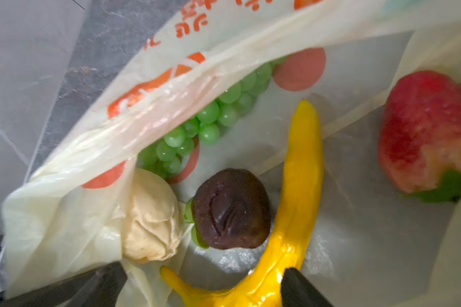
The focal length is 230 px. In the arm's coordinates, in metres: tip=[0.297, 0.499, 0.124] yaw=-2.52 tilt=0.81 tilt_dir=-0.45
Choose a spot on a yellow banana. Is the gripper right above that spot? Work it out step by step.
Yellow banana: at (293, 207)
Where the gripper would land: (245, 245)
Gap right in the image ~ 0.032 m
Gap up in the image ~ 0.025 m
Image right, in the arm's axes = (cos(yaw), sin(yaw)) = (cos(-2.52), sin(-2.52)) = (-0.813, -0.582)
Image up, in the arm's axes = (-sin(yaw), cos(yaw)) = (0.582, -0.813)
Move = gap right * image right + gap up * image up = 0.032 * (-0.813, -0.582) + 0.025 * (0.582, -0.813) = (-0.011, -0.039) m
New position = tip + move = (0.297, 0.499) + (-0.011, -0.039) = (0.286, 0.460) m
Distance to move = sqrt((-0.011)**2 + (-0.039)**2) = 0.041 m
Lined up (within 0.02 m)? 0.041 >= 0.02, so no
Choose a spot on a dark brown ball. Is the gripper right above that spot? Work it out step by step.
Dark brown ball: at (231, 207)
Where the gripper would land: (245, 245)
Gap right in the image ~ -0.007 m
Gap up in the image ~ 0.025 m
Image right, in the arm's axes = (cos(yaw), sin(yaw)) = (cos(-2.52), sin(-2.52)) = (-0.813, -0.582)
Image up, in the arm's axes = (-sin(yaw), cos(yaw)) = (0.582, -0.813)
Move = gap right * image right + gap up * image up = -0.007 * (-0.813, -0.582) + 0.025 * (0.582, -0.813) = (0.020, -0.016) m
New position = tip + move = (0.297, 0.499) + (0.020, -0.016) = (0.317, 0.483) m
Distance to move = sqrt(0.020**2 + (-0.016)**2) = 0.026 m
Lined up (within 0.02 m)? 0.026 >= 0.02, so no
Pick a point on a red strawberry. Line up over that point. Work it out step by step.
Red strawberry: at (433, 131)
Where the gripper would land: (245, 245)
Gap right in the image ~ 0.106 m
Gap up in the image ~ 0.062 m
Image right, in the arm's axes = (cos(yaw), sin(yaw)) = (cos(-2.52), sin(-2.52)) = (-0.813, -0.582)
Image up, in the arm's axes = (-sin(yaw), cos(yaw)) = (0.582, -0.813)
Move = gap right * image right + gap up * image up = 0.106 * (-0.813, -0.582) + 0.062 * (0.582, -0.813) = (-0.050, -0.112) m
New position = tip + move = (0.297, 0.499) + (-0.050, -0.112) = (0.247, 0.387) m
Distance to move = sqrt((-0.050)**2 + (-0.112)**2) = 0.123 m
Lined up already (within 0.02 m)? 0.123 >= 0.02, so no
